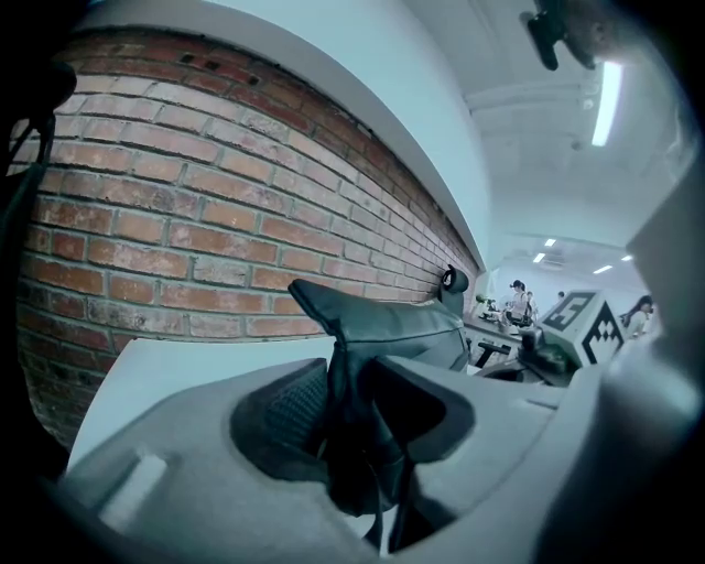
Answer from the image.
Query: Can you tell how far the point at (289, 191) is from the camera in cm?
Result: Around 34.9 cm.
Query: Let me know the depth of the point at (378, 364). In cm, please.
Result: It's about 9.5 cm away.
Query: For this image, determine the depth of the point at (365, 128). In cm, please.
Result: Approximately 44.6 cm.
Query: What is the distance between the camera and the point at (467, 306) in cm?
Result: 199.6 cm.
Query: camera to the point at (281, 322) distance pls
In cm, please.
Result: Roughly 39.1 cm from the viewpoint.
